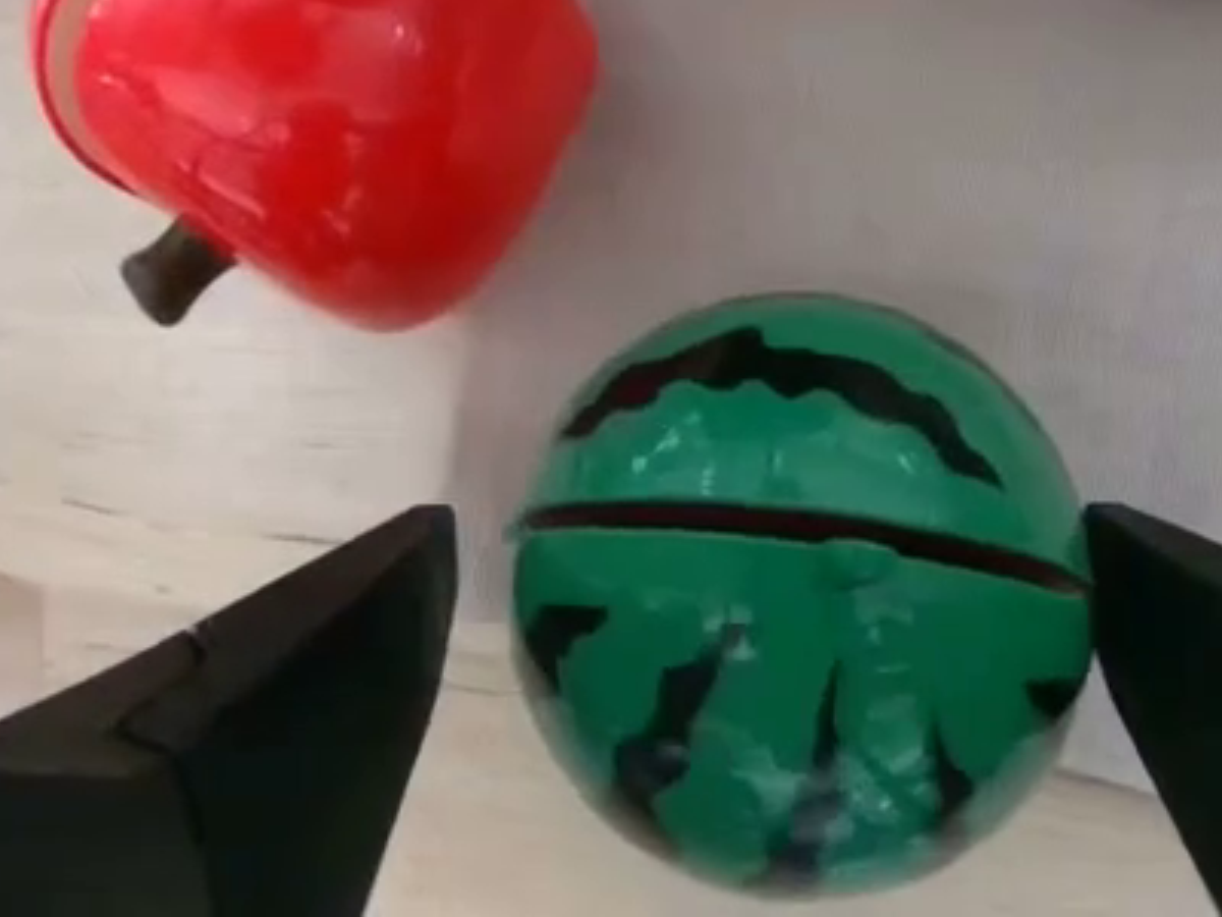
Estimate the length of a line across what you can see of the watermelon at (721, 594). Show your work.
True size ≈ 5.4 cm
Edges: (511, 594), (1089, 594)
Size in pixels = 1089 - 511 = 578 px
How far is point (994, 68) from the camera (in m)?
0.132
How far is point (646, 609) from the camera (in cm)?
8.6
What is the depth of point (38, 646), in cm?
17.2
